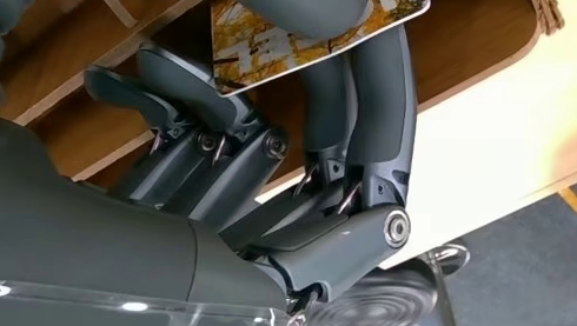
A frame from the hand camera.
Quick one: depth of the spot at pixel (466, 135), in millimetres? 347
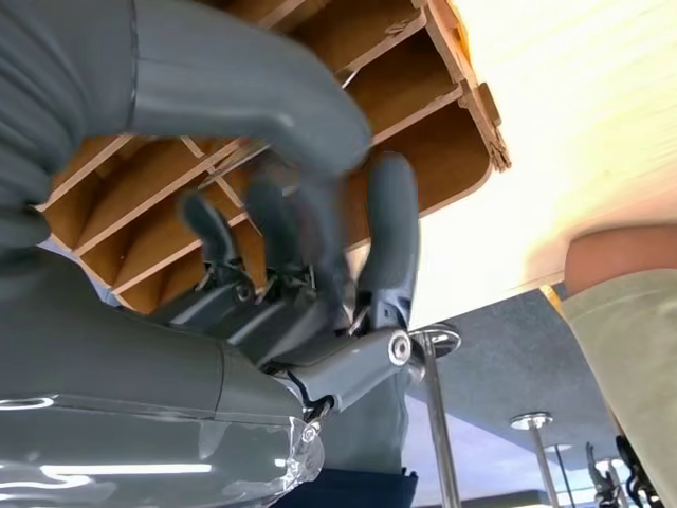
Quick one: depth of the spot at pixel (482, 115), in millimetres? 158
